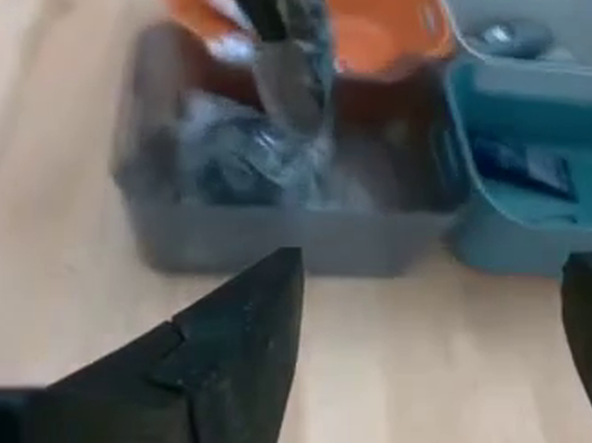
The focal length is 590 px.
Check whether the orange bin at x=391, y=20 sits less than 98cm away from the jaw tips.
yes

